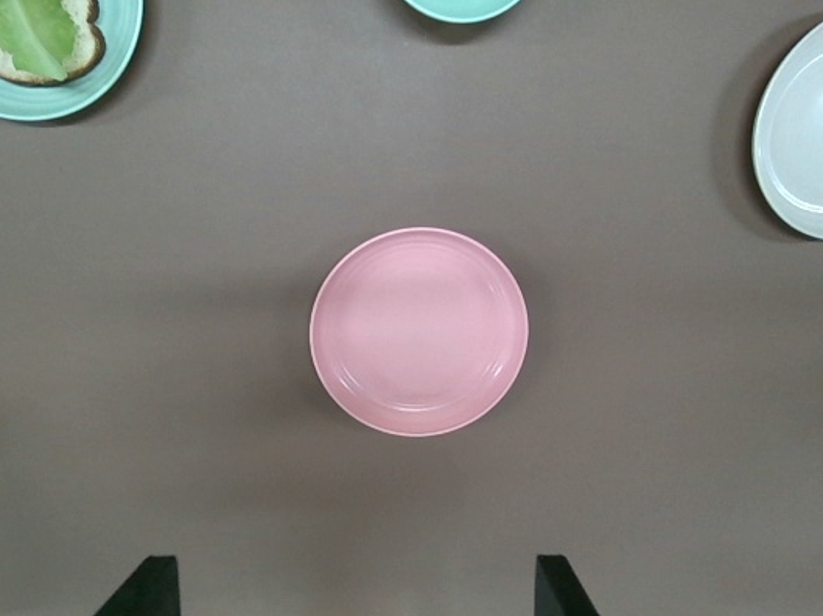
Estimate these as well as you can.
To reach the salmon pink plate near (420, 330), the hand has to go right.
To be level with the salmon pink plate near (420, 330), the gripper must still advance 41 cm.
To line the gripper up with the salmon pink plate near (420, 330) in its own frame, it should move 3 cm right and 4 cm up.
